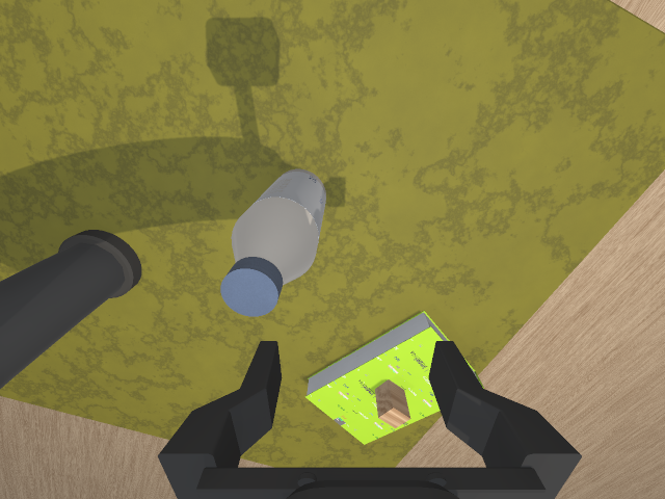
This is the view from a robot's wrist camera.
Prompt: What's the distance from my viewpoint to the bottle at pixel (274, 242)? A rough figure will do. Tell me briefly.
Response: Approximately 168 mm.

Prompt: What's the distance from my viewpoint to the surface at (335, 122)? A rough figure will do. Tell me briefly.
Response: Approximately 288 mm.

Prompt: What's the distance from my viewpoint to the block at pixel (392, 403)? A rough figure will do. Tell me briefly.
Response: Approximately 364 mm.

